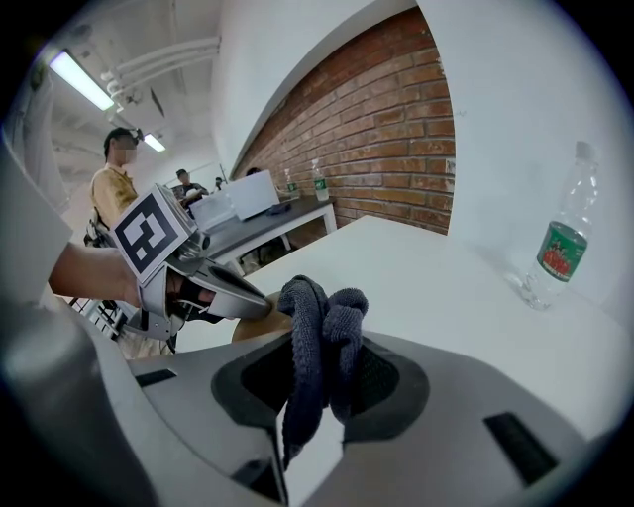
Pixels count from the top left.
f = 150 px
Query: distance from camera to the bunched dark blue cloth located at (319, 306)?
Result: 9.6 cm
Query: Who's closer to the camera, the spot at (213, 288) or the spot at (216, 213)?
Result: the spot at (213, 288)
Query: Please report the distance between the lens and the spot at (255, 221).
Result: 81.3 cm
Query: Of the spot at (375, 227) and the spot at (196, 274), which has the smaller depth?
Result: the spot at (196, 274)
